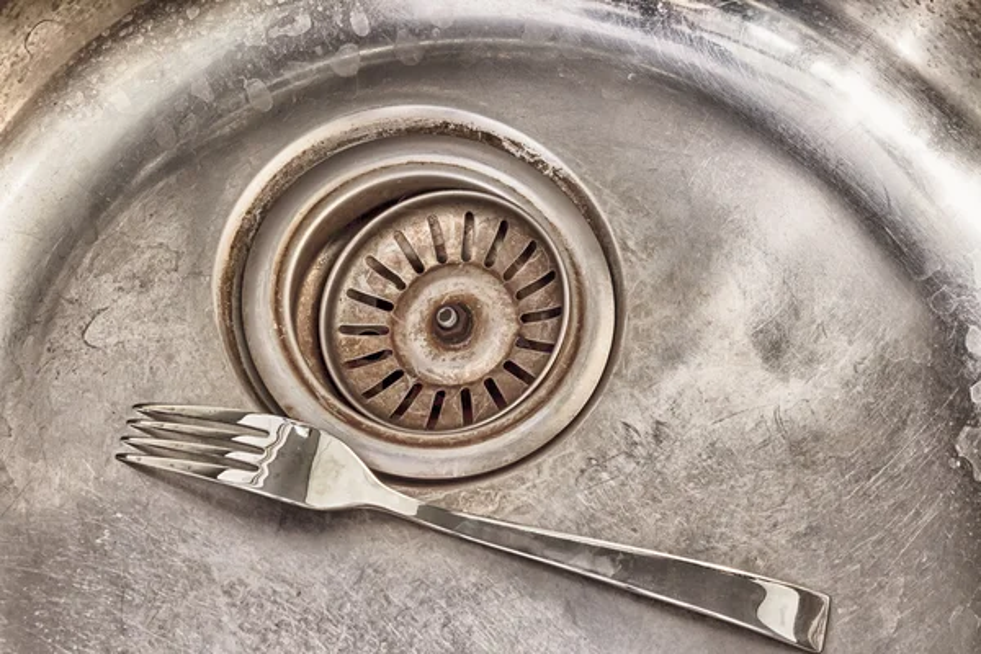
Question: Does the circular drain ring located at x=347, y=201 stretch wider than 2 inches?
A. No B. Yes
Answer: B

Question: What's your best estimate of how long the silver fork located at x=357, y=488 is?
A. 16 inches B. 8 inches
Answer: B

